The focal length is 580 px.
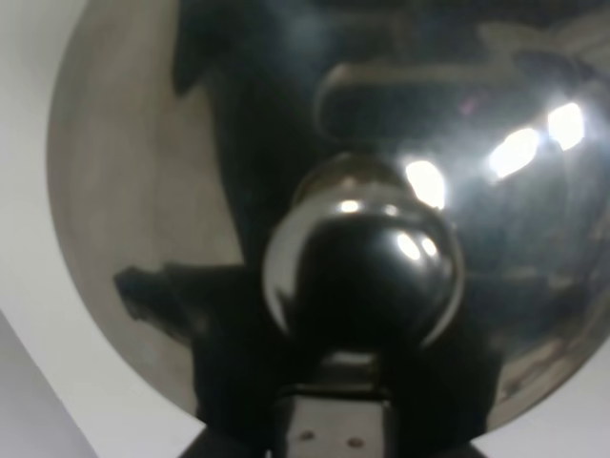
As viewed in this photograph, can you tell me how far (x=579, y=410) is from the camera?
0.27 meters

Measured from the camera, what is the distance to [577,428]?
0.27 m

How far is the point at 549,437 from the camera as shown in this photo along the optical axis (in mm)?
281

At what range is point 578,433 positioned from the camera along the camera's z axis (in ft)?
0.90

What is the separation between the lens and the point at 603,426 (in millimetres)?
266

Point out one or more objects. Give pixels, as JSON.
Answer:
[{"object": "domed lid", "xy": [125, 191]}]
